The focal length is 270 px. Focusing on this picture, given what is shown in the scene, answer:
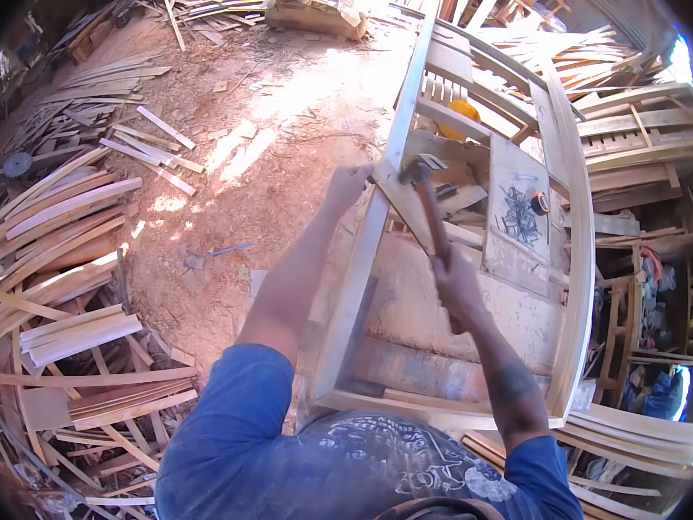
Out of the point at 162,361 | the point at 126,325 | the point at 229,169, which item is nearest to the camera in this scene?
the point at 126,325

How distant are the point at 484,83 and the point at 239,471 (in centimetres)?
305.0

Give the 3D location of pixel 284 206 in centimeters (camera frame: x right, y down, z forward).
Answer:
(-34.1, -30.1, 143.7)

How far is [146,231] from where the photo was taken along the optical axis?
1179 millimetres

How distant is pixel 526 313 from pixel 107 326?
1638 mm

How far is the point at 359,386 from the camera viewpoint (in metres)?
0.45

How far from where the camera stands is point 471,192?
105.3 cm

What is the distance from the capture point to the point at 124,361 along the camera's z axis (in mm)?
1006

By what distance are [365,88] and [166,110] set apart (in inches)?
59.08

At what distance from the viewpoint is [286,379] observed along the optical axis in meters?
0.26

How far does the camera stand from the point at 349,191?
0.47 metres

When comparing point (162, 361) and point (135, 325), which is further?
point (162, 361)

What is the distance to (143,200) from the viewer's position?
1.21 meters

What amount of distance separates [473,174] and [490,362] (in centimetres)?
97.5

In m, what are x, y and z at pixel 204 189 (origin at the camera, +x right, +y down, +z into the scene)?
(-0.801, -0.404, 1.315)

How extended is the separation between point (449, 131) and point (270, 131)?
1.07 metres

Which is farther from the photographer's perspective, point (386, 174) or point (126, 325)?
point (126, 325)

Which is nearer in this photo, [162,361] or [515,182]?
[515,182]

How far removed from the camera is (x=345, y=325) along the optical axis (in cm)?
45.8

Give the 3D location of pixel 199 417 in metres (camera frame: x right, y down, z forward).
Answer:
(-0.124, 0.132, 0.171)

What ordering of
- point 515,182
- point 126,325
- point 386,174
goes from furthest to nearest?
point 126,325 > point 515,182 > point 386,174

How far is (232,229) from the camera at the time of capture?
133.9 centimetres

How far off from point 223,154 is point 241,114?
357 millimetres
